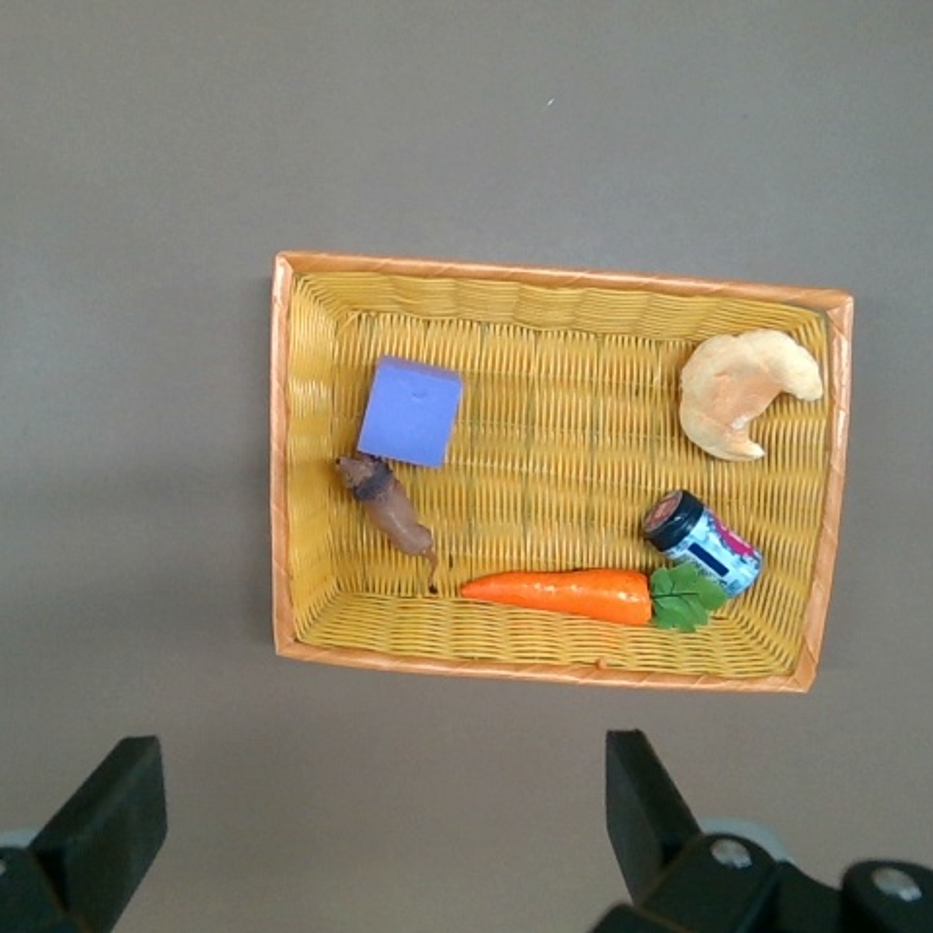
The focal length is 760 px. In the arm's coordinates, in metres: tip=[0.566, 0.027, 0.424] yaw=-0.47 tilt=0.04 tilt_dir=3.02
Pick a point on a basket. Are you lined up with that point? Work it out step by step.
Basket: pixel (570, 442)
Where the gripper would land: (438, 477)
Gap right in the picture ~ 0.101 m
Gap up in the picture ~ 0.027 m
Picture right, in the arm's axes = (cos(yaw), sin(yaw)) = (cos(-0.47), sin(-0.47)) = (0.892, -0.453)
Picture up, in the arm's axes = (-sin(yaw), cos(yaw)) = (0.453, 0.892)
Move = gap right * picture right + gap up * picture up = 0.101 * (0.892, -0.453) + 0.027 * (0.453, 0.892) = (0.102, -0.022) m
Target = tip + move = (0.566, 0.027) + (0.102, -0.022) = (0.668, 0.005) m
Distance to move = sqrt(0.102**2 + (-0.022)**2) = 0.104 m
Lined up (within 0.02 m)? 0.104 >= 0.02, so no
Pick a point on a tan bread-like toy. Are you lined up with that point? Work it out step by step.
Tan bread-like toy: pixel (733, 378)
Where the gripper would land: (438, 477)
Gap right in the picture ~ 0.205 m
Gap up in the picture ~ 0.074 m
Picture right, in the arm's axes = (cos(yaw), sin(yaw)) = (cos(-0.47), sin(-0.47)) = (0.892, -0.453)
Picture up, in the arm's axes = (-sin(yaw), cos(yaw)) = (0.453, 0.892)
Move = gap right * picture right + gap up * picture up = 0.205 * (0.892, -0.453) + 0.074 * (0.453, 0.892) = (0.216, -0.027) m
Target = tip + move = (0.566, 0.027) + (0.216, -0.027) = (0.782, 0.000) m
Distance to move = sqrt(0.216**2 + (-0.027)**2) = 0.218 m
Lined up (within 0.02 m)? 0.218 >= 0.02, so no
